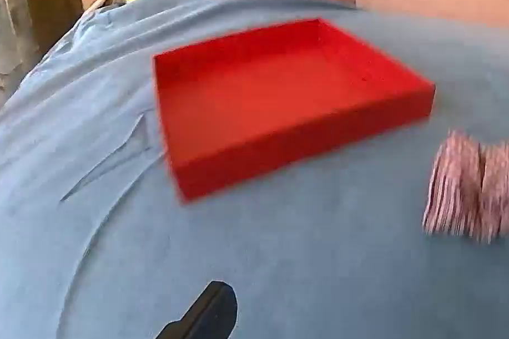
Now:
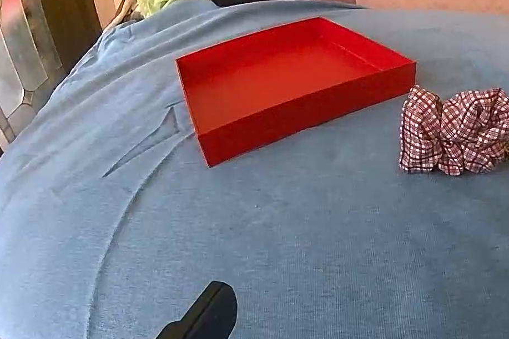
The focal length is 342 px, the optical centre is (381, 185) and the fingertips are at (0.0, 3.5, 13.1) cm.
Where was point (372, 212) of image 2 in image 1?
[391, 283]
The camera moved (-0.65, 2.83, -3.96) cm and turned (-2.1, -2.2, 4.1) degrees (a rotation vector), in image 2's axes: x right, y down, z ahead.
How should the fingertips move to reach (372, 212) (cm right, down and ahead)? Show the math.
Same point in image 1: (391, 283)
Lens distortion: small
Without the rotation = (391, 283) rotated by (2.1, 2.2, -4.1) degrees = (410, 268)
Disparity in y = 268 - 212 = 56 px
Pixels from centre = 268 - 185 = 83 px
Depth = (focal length × move down - pixels from centre × move ahead) / disparity = (342 × 2.83 - 83 × (-3.96)) / 56 = (967.86 - (-328.68)) / 56 = 1296.54 / 56 = 23.2 cm
Right of the camera = (x - centre x) × depth / focal length = (372 - 381) × 23.2 / 342 = -0.6 cm
Down from the camera = (y - centre y) × depth / focal length = (212 - 185) × 23.2 / 342 = 1.8 cm
Offset = (right, down, depth) - fingertips = (-0.6, 1.8, 23.2) - (0.0, 3.5, 13.1) = (-0.6, -1.7, 10.1) cm
Is that point where the fingertips would close? no
